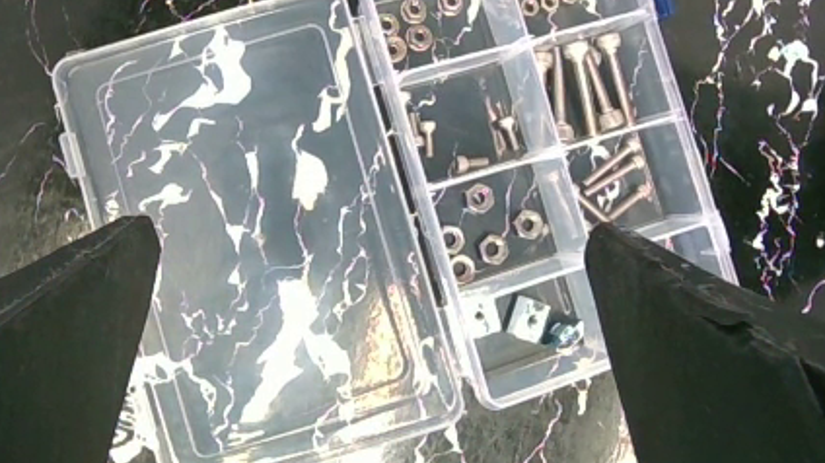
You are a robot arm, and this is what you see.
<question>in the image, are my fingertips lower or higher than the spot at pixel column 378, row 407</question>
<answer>higher</answer>
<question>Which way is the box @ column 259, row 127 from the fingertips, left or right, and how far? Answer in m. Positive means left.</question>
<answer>+0.057</answer>
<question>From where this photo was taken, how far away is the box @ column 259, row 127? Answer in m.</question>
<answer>0.356</answer>
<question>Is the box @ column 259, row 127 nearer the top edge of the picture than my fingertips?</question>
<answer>yes</answer>
